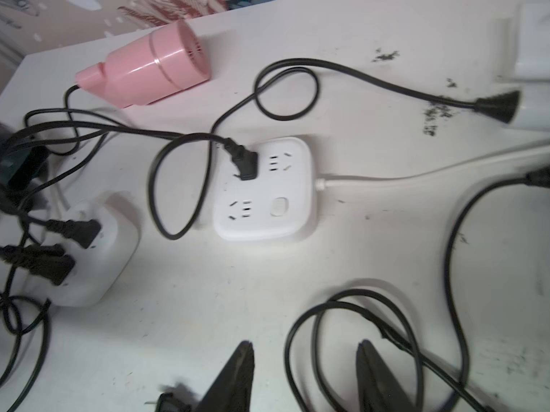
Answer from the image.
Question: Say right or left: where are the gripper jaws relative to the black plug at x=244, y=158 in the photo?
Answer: Right.

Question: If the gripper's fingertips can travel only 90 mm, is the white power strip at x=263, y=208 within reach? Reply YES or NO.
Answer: NO.

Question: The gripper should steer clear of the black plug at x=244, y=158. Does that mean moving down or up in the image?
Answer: Down.

